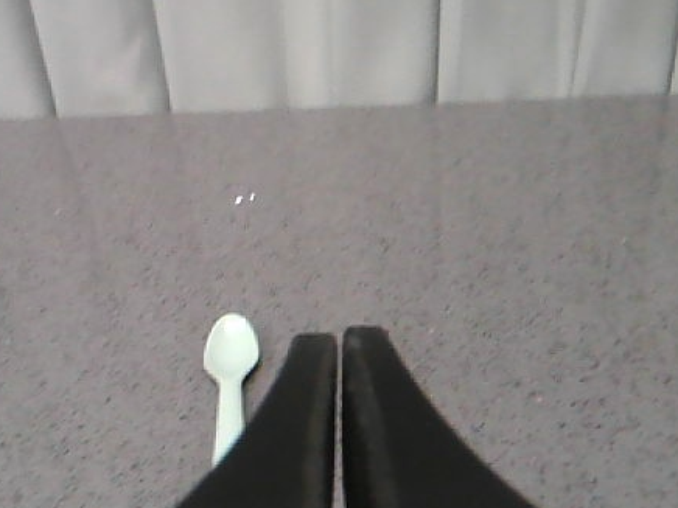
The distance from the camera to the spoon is 46.6 cm.
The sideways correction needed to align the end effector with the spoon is 5.7 cm left.
